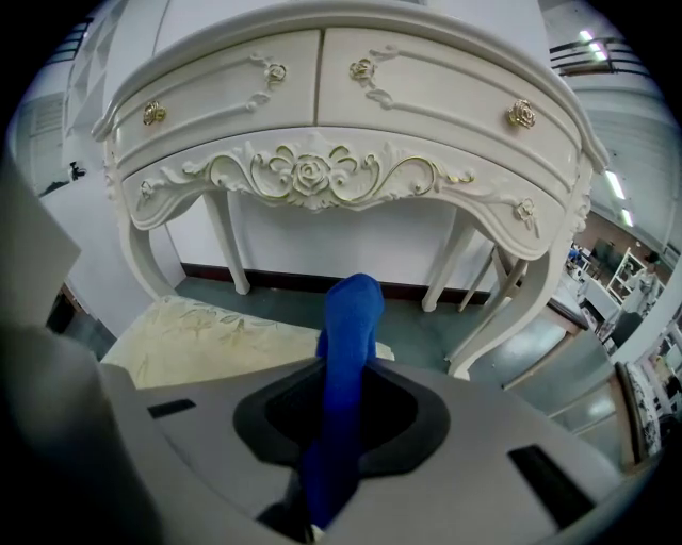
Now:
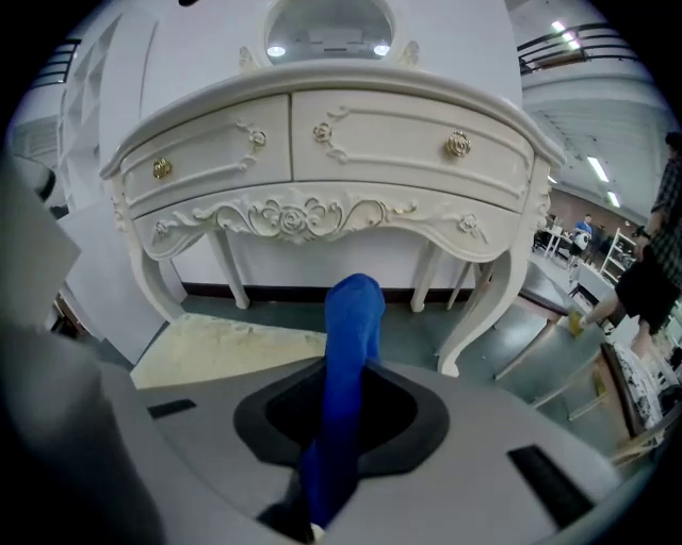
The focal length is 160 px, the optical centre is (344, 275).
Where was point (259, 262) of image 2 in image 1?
[264, 243]
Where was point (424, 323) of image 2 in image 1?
[435, 324]
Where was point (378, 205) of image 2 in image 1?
[429, 168]
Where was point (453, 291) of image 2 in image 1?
[467, 292]
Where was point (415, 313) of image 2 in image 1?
[425, 313]
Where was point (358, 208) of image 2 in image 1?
[402, 167]
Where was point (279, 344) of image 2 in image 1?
[278, 346]
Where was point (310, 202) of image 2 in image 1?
[337, 152]
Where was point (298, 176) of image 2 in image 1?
[324, 119]
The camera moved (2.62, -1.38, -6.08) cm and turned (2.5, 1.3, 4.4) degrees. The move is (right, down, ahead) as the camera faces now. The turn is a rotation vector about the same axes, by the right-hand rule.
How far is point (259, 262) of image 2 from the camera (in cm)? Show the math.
Match in image 1: (264, 243)
Lens distortion: small
Without the rotation = (264, 243) rotated by (-2.5, -1.3, -4.4) degrees = (258, 256)
Parallax in y = 256 - 262 = -6 px, too small to triangulate
Depth ≈ 71.8 cm
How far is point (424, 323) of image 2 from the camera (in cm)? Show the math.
Match in image 1: (435, 324)
Lens distortion: too large to triangulate
Depth ≈ 74.5 cm
